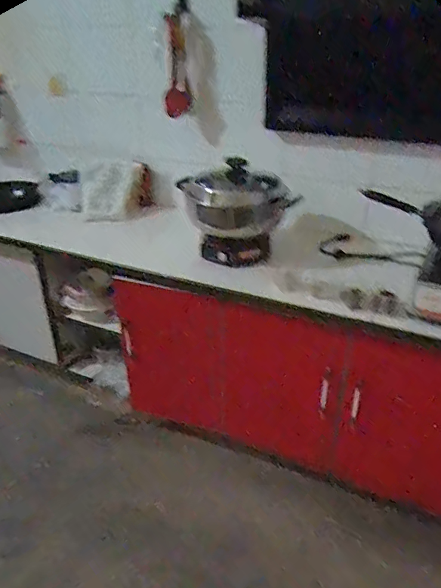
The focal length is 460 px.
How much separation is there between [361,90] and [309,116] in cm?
17.8

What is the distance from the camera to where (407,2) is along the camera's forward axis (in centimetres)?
128.9

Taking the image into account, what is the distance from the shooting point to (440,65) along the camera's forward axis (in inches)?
53.72

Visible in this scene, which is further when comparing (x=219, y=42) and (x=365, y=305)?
(x=219, y=42)

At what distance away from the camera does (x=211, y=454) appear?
1025mm

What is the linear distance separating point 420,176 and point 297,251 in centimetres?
46.6

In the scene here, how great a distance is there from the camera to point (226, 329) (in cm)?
126.6

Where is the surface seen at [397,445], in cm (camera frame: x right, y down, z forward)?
(51.0, 43.5, 131.3)

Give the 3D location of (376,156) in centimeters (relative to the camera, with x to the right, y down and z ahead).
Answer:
(51.9, -45.5, 151.7)

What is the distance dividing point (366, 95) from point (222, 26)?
49.1 centimetres

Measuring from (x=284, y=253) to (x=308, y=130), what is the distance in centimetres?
42.1

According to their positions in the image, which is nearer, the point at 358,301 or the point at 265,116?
the point at 358,301

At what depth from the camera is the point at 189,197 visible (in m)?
1.561

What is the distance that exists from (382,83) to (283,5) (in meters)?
0.383

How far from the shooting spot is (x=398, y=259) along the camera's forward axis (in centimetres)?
156.3

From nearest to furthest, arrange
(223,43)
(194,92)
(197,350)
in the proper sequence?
1. (197,350)
2. (223,43)
3. (194,92)

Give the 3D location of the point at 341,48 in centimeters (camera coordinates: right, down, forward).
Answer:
(36.4, -73.9, 137.8)

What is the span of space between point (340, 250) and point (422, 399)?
550 mm

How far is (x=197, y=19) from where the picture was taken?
1.381m

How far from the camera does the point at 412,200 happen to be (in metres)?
1.528

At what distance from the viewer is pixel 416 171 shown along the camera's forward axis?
1498mm

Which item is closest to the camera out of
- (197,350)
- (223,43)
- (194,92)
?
(197,350)
